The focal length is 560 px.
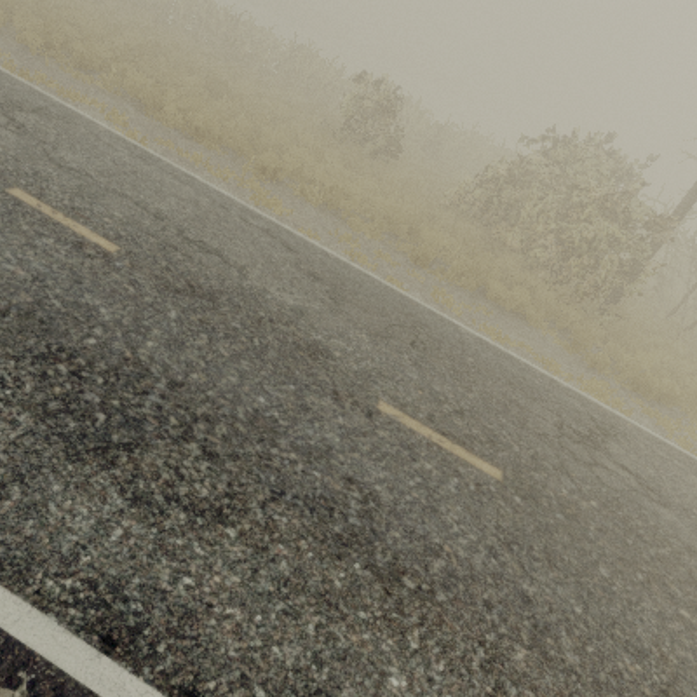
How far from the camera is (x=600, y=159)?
14.3 meters

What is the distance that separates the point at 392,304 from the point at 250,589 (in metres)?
5.56

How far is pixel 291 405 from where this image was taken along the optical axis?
18.1 feet

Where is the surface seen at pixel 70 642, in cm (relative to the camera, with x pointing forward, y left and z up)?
(316, 158, -165)

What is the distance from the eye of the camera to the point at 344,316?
754 centimetres

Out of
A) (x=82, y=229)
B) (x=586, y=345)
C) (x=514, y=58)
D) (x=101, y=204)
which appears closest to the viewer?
(x=82, y=229)

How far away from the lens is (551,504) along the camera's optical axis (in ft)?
20.3

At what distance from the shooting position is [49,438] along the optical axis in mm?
4022

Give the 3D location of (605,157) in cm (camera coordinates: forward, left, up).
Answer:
(1433, -649, 489)

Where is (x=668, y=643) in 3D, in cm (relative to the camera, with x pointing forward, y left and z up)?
(530, -282, -260)

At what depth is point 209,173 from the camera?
1036 cm

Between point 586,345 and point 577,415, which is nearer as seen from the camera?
point 577,415

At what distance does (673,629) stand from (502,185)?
1161 centimetres

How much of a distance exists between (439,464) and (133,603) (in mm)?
3307

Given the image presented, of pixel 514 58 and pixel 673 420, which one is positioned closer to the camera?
pixel 673 420

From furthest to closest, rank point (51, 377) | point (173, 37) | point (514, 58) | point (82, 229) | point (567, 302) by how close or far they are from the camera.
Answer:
point (514, 58), point (173, 37), point (567, 302), point (82, 229), point (51, 377)

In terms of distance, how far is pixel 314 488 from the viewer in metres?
4.80

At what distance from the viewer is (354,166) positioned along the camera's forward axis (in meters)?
15.4

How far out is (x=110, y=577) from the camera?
351 cm

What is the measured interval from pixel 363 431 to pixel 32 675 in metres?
3.39

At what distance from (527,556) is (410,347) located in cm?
313

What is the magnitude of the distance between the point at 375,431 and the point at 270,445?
127cm

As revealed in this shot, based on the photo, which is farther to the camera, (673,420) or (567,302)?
(567,302)
